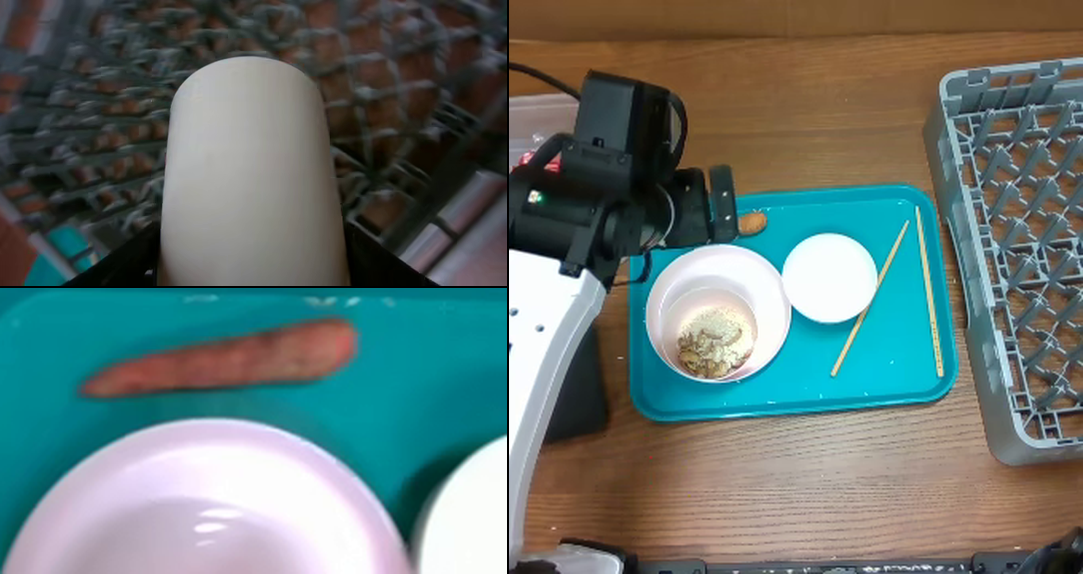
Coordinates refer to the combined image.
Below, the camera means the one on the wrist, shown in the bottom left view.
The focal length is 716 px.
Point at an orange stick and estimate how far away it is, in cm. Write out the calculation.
Position in the image: (224, 359)
Edge pixels: (83, 383), (357, 344)
Apparent size = √((357 - 83)² + (383 - 344)²) = 277 px
True size ≈ 12.3 cm
Distance = focal length · true size / apparent size = 716 · 12.3 / 277 = 31.8 cm
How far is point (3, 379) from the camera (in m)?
0.319
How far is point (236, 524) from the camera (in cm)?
32.9
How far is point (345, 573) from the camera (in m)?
0.333
